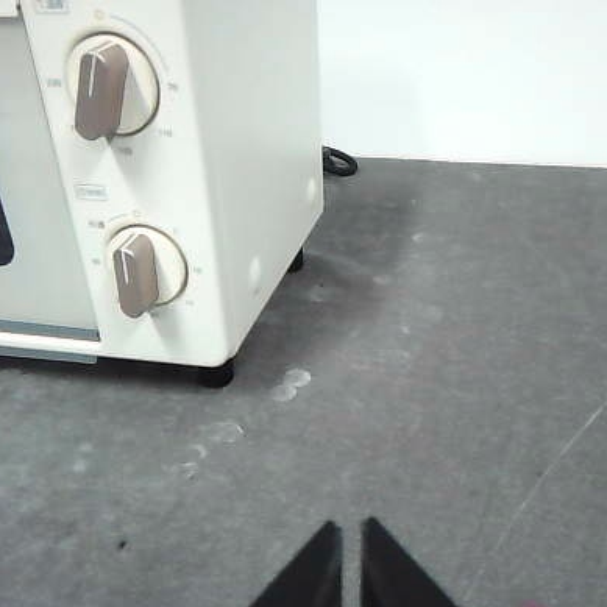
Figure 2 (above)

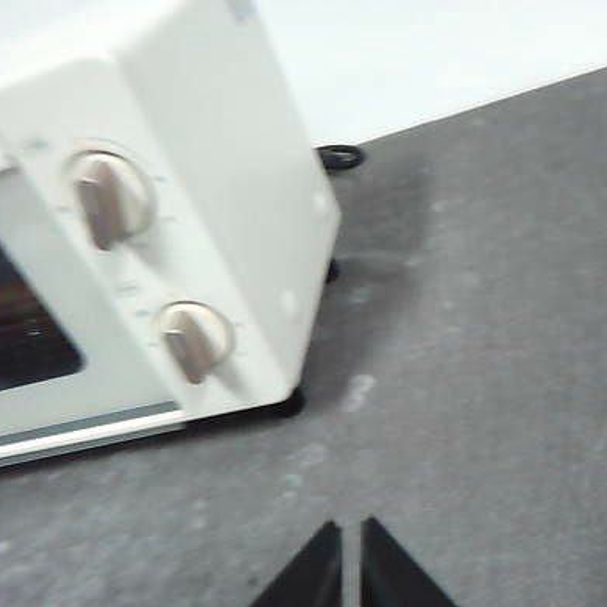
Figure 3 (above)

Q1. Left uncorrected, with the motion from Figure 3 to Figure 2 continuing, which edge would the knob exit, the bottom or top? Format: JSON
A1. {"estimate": "top"}

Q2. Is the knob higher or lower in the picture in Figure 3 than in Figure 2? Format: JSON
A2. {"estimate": "lower"}

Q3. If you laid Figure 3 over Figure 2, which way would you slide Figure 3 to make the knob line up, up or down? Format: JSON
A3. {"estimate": "up"}

